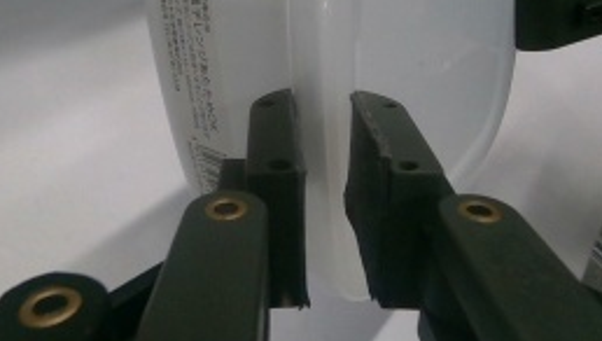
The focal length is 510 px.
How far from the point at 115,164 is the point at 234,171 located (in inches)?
5.11

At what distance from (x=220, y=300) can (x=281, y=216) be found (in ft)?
0.091

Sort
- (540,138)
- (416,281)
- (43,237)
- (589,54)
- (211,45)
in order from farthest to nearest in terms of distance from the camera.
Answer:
(589,54), (540,138), (43,237), (211,45), (416,281)

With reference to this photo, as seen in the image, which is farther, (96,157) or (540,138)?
(540,138)

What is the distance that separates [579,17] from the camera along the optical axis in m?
0.179

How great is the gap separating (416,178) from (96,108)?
17.4 centimetres

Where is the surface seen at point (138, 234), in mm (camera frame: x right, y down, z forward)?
(-62, 24, 192)

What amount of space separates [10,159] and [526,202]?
0.259 metres

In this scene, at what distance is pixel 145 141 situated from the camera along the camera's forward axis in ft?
0.712

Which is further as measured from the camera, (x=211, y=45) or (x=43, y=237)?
(x=43, y=237)

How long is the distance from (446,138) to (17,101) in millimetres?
174

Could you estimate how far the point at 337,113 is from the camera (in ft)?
0.392

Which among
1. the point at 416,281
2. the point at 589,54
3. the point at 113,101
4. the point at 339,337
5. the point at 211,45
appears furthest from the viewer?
the point at 589,54

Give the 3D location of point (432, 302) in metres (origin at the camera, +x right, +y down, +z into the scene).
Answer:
(0.021, 0.021, 0.083)

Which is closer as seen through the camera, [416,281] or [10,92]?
[416,281]

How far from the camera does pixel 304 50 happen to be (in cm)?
11.4

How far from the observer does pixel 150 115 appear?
225mm

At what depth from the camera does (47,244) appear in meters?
0.178

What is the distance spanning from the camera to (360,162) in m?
0.100

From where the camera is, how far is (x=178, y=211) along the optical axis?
0.671ft

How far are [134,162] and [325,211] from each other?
11.0 centimetres

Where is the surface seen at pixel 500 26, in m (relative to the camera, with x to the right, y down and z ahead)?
(0.075, -0.054, 0.190)

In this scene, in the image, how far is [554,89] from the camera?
0.374 metres
